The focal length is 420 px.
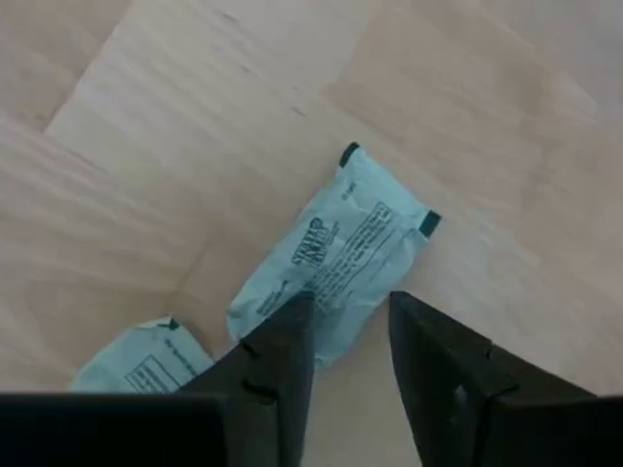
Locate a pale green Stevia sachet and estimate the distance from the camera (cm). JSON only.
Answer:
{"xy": [338, 253], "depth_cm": 10.6}

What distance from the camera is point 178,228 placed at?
109 mm

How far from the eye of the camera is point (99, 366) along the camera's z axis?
0.104 metres

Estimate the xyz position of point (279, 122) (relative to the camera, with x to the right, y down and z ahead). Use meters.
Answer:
(-0.009, -0.030, 0.112)

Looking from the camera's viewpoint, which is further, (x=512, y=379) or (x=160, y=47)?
(x=160, y=47)

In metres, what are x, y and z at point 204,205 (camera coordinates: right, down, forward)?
(-0.028, -0.007, 0.110)

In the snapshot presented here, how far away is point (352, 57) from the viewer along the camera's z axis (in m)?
0.115

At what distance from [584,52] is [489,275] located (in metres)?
0.073

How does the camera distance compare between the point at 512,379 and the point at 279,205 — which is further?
the point at 279,205

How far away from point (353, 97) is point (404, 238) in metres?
0.041

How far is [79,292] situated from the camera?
10.6 centimetres

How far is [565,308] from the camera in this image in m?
0.128

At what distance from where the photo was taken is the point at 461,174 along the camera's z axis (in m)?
0.121

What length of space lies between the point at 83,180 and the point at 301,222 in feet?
0.183

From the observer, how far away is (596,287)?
0.424 feet

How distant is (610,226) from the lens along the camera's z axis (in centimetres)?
12.9

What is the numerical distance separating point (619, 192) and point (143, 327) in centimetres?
14.4

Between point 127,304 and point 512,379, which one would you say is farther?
point 127,304
